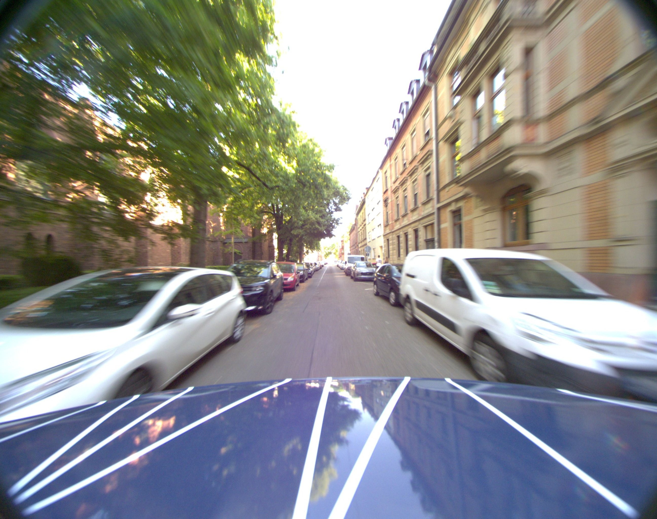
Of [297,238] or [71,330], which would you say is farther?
[297,238]

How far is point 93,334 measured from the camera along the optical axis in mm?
2396

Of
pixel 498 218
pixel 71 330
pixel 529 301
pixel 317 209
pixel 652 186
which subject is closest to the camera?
pixel 71 330

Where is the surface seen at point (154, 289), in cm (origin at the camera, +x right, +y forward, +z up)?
(-224, 295, -35)

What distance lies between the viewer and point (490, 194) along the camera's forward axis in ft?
28.6

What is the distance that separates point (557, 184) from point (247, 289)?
8942 mm

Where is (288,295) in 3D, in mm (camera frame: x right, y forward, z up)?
(-2163, 12104, -1727)

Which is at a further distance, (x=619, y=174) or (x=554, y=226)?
(x=554, y=226)

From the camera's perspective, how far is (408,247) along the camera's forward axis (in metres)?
19.5

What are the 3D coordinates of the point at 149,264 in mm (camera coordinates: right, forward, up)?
(-16946, 21703, -280)

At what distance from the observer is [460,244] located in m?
12.0

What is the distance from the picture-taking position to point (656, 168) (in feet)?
14.5

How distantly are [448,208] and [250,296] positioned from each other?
35.9 feet

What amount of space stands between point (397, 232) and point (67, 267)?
21.3m

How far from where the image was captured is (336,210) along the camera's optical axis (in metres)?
29.5

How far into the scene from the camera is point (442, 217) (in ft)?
42.3

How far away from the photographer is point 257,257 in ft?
134

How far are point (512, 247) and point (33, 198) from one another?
16705mm

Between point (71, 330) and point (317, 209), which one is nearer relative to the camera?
point (71, 330)

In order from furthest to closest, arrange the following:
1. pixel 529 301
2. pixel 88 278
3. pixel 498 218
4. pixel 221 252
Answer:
pixel 221 252
pixel 88 278
pixel 498 218
pixel 529 301

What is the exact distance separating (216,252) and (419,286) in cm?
3692

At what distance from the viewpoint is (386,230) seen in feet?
82.2

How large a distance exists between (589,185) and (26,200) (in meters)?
16.8
